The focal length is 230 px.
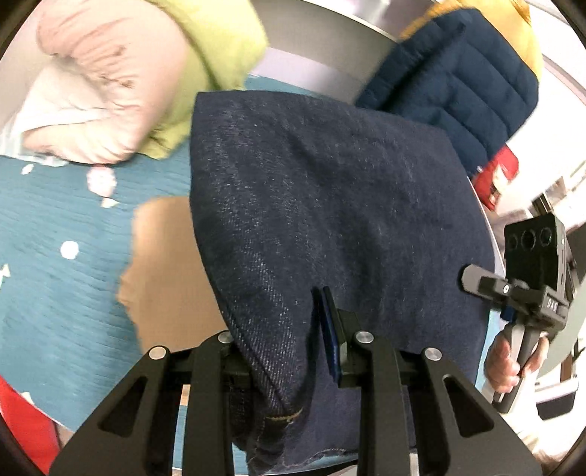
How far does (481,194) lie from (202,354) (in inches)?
66.73

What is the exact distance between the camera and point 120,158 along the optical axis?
402 mm

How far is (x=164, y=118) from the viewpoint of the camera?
17.55 inches

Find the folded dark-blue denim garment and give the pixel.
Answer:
[333, 219]

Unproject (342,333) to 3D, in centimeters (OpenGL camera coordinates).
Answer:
(1.8, -3.6, -7.9)

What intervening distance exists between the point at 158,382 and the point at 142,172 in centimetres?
56.7

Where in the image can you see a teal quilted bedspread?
(51, 294)

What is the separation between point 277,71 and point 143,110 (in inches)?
29.34

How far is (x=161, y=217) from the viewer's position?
0.428 metres

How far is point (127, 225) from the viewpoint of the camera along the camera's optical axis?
1.302ft

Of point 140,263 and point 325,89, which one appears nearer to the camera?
point 140,263

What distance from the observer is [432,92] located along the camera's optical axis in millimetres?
524

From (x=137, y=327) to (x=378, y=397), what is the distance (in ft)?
1.380

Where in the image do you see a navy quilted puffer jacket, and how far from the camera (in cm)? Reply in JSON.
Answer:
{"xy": [464, 91], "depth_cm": 50.8}

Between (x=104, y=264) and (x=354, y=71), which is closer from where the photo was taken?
(x=104, y=264)

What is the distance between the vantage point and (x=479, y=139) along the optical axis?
62.0 centimetres

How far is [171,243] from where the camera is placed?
0.410 metres

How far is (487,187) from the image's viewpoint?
3.544 ft

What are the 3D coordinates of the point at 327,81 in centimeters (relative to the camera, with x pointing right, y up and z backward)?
(16.0, 73.2, -89.0)
